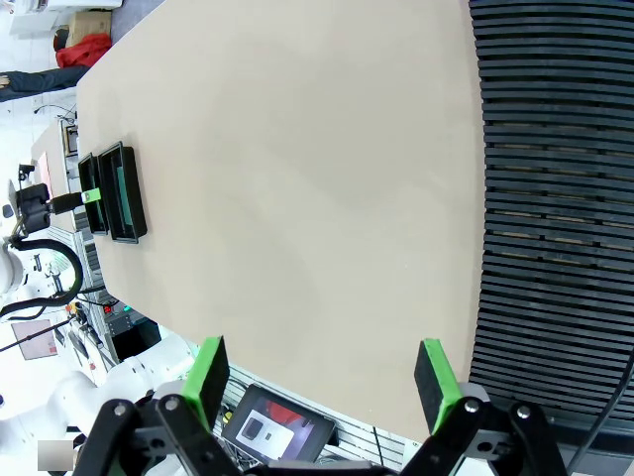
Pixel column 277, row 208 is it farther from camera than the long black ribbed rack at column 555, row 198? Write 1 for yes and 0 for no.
1
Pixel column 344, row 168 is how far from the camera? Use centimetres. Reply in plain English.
Depth: 32.8cm.
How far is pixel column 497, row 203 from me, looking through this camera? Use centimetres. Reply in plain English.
The depth is 23.0cm.
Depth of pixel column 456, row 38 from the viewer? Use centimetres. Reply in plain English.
I'd estimate 22.9cm.
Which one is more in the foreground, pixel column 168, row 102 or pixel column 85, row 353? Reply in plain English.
Should be pixel column 168, row 102.
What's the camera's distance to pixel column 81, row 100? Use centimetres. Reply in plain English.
Approximately 71.5cm.
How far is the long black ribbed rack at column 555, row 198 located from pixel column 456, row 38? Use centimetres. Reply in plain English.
My estimate is 14.4cm.
